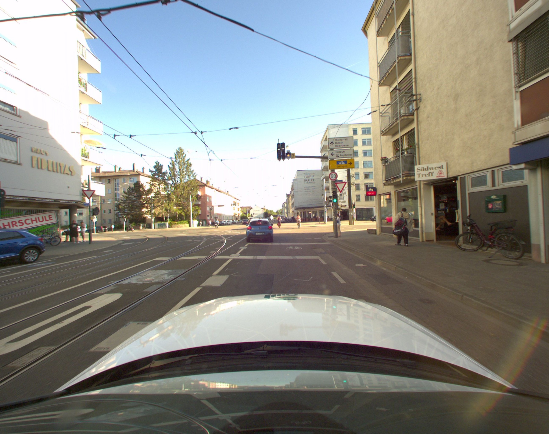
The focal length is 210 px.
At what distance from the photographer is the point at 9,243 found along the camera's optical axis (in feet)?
27.1

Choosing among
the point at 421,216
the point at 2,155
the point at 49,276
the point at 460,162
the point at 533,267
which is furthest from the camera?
the point at 2,155

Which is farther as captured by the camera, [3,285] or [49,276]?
[49,276]

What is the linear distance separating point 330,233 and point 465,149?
12.0 m

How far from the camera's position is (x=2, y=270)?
25.4ft

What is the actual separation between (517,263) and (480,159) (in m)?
3.36

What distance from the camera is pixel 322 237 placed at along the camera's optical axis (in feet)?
51.0

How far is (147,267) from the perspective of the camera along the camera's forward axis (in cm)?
685

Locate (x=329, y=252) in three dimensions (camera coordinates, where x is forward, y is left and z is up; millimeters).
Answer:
(9233, -2305, -1614)

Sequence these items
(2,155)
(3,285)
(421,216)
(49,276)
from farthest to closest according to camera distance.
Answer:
(2,155), (421,216), (49,276), (3,285)

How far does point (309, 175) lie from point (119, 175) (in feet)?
176

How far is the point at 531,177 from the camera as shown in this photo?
206 inches

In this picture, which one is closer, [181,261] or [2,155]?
[181,261]

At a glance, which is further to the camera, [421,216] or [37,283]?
[421,216]

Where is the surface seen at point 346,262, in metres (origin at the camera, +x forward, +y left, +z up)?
(6.93, -2.31, -1.56)

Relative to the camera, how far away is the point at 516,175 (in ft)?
19.2

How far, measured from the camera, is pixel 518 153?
507 centimetres

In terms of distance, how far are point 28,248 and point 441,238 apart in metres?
18.5

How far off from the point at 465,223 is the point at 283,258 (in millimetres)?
6168

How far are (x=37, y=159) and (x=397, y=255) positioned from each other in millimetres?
20419

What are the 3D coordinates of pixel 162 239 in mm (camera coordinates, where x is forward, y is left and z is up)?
(17379, 9779, -2013)

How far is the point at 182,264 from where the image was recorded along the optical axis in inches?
272

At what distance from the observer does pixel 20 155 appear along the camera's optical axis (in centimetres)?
1201
